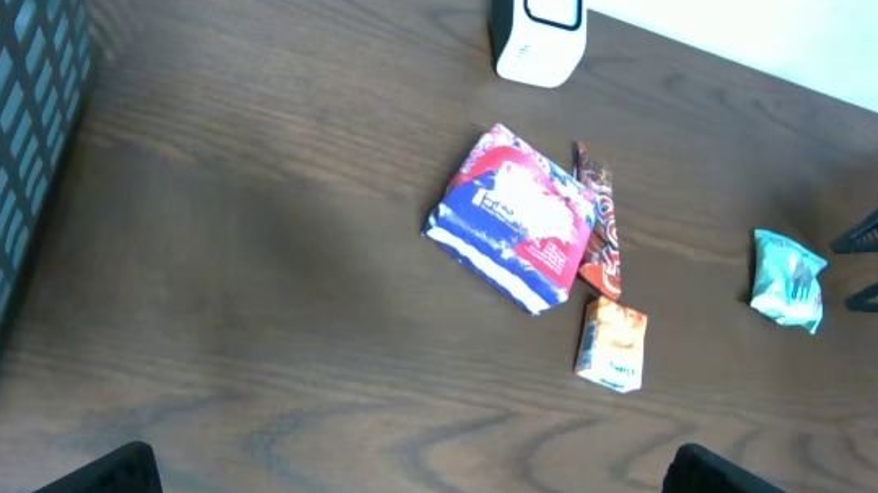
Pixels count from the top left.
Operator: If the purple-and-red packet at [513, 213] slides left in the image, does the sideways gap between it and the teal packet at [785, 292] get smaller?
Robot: no
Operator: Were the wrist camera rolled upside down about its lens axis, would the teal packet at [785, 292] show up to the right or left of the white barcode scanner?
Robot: left
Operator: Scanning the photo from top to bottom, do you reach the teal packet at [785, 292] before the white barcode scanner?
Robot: no
